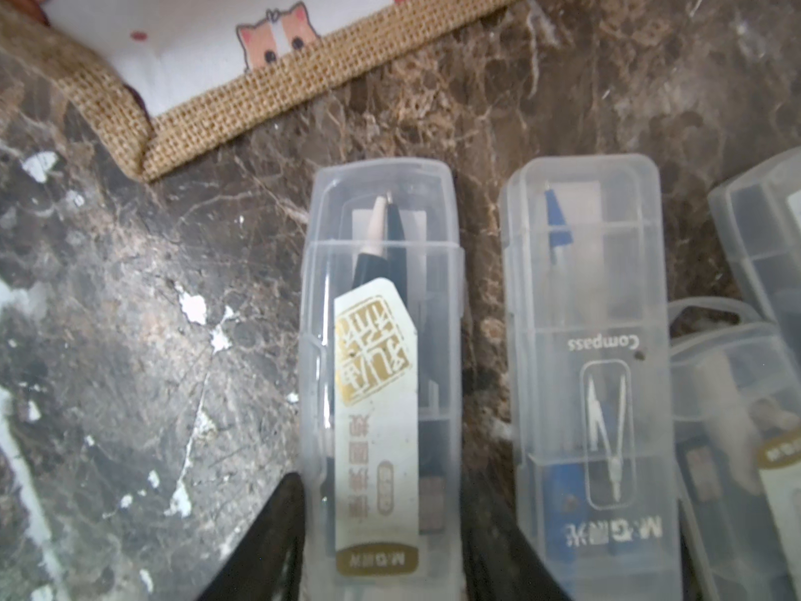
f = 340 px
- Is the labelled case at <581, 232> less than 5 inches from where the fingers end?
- Yes
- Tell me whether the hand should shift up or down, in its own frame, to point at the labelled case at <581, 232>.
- Up
